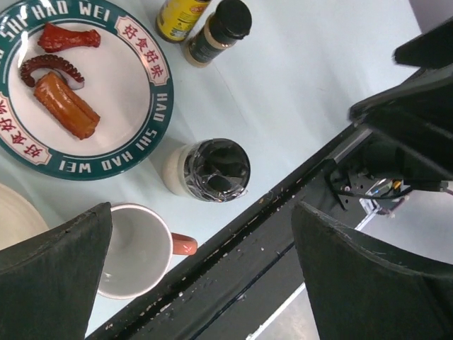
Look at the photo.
- Moving the black-lidded jar near (228,24) horizontally to reach the green-rimmed plate near (126,91): right or left?
[A] left
[B] right
- [A] left
- To get to the black-lidded jar near (228,24), what vertical direction in the photo does the green-rimmed plate near (126,91) need to move in?
[A] down
[B] up
- [B] up
- Does a forward move of 17 cm leave the gripper's fingertips short of the black-lidded jar near (228,24)?
[A] No
[B] Yes
- [B] Yes
